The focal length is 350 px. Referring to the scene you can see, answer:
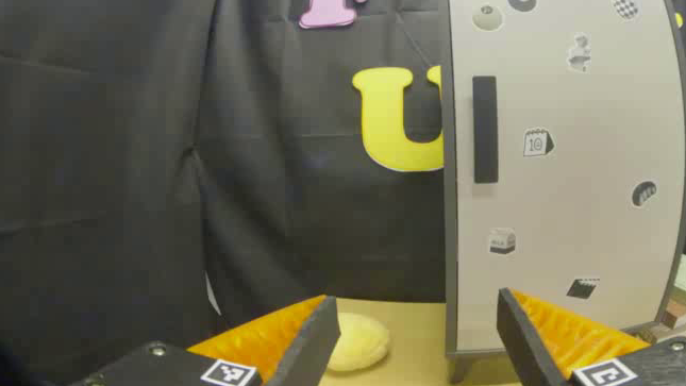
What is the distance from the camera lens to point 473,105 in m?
0.456

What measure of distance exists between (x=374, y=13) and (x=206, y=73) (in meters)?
0.651

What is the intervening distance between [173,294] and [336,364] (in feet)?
2.052

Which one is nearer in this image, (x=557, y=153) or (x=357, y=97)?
(x=557, y=153)

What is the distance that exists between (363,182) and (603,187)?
0.689 meters

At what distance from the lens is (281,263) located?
1139 mm

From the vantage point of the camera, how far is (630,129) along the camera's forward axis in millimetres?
389

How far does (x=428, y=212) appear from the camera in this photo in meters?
0.985

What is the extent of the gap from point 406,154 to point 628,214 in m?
0.643

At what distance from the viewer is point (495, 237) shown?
491mm

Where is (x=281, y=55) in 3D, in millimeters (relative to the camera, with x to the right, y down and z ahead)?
(-226, -506, 1047)

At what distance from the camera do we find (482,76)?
0.442 metres

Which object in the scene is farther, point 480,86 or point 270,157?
point 270,157

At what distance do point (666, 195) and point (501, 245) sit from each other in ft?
1.029

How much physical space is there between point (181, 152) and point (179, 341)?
2.428 ft

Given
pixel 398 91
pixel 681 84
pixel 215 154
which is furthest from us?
pixel 215 154

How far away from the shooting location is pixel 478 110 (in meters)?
0.454

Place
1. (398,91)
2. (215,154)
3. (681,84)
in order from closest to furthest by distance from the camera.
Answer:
1. (681,84)
2. (398,91)
3. (215,154)

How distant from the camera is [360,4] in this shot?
989mm

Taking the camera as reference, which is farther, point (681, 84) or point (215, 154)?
point (215, 154)

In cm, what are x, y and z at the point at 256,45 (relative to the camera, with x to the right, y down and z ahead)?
(-32.7, -56.2, 106.3)

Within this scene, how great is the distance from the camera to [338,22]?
1.022 metres

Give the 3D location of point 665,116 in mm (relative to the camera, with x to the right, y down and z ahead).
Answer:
(526, -116, 359)
